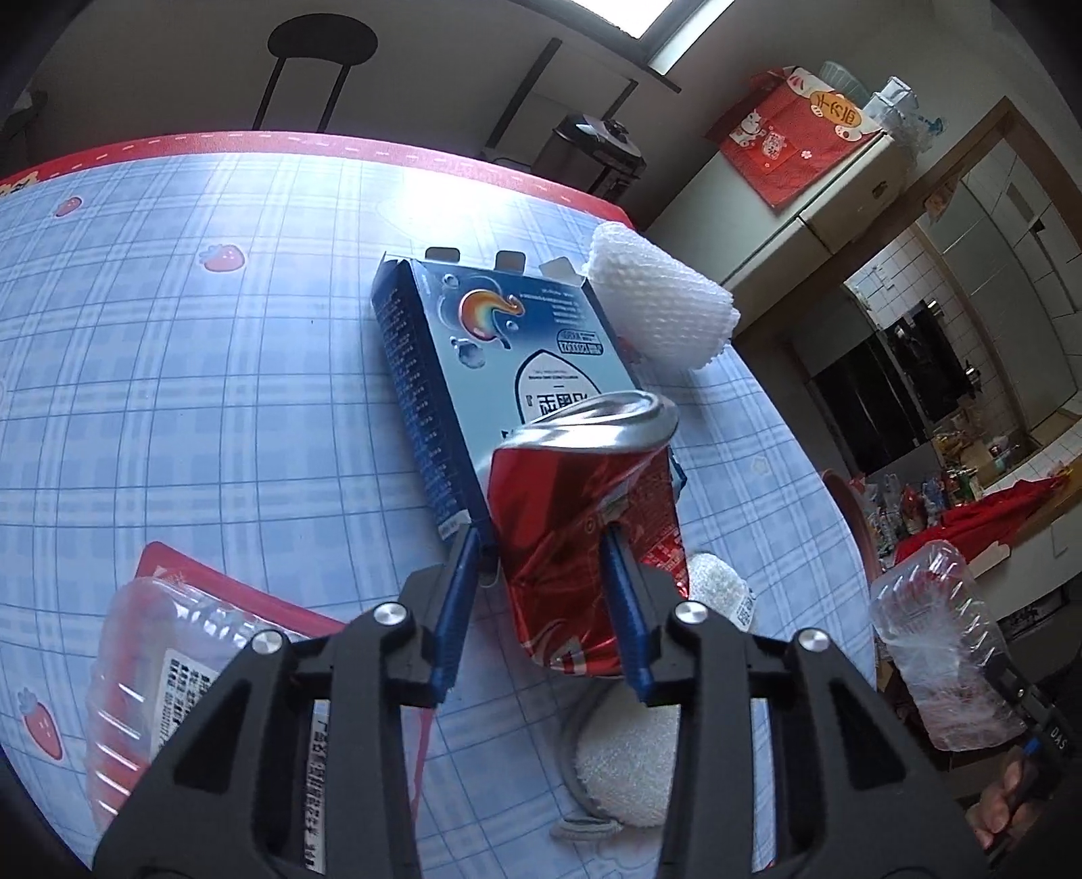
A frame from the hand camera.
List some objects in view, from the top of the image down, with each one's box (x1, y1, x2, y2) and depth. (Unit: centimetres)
black trash can: [532, 114, 646, 203], 88.4 cm
blue cardboard box: [372, 252, 636, 556], 16.6 cm

